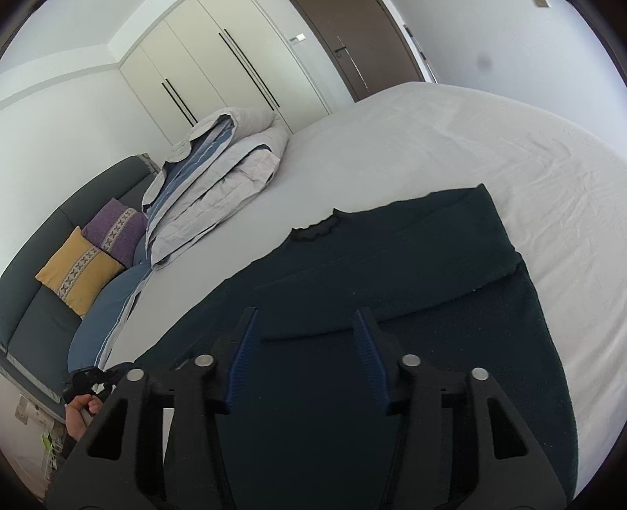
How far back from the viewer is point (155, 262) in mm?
867

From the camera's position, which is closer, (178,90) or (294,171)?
(294,171)

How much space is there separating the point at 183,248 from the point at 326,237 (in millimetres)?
690

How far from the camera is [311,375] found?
0.762ft

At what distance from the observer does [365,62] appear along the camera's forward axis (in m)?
2.123

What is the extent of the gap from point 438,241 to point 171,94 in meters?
2.983

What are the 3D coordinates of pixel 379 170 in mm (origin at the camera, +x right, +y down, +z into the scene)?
(160, -194, 505)

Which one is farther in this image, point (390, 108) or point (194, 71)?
point (194, 71)

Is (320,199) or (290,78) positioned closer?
(320,199)

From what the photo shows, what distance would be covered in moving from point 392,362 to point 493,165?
0.430m

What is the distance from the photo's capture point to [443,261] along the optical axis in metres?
0.245

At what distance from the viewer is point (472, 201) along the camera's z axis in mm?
278

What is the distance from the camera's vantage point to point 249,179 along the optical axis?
0.788m

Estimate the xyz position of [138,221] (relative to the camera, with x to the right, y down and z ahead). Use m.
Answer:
(-1.115, -0.222, 1.274)

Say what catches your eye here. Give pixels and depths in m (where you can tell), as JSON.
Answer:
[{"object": "dark green sweater", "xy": [392, 298], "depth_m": 0.251}, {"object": "white bed", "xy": [490, 137], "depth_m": 0.370}, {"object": "yellow cushion", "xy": [78, 271]}, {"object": "purple cushion", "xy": [118, 232], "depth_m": 1.124}]

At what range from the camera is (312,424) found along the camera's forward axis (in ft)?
0.619

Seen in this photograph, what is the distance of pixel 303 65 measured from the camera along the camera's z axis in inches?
83.27

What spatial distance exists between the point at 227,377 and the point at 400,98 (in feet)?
4.064
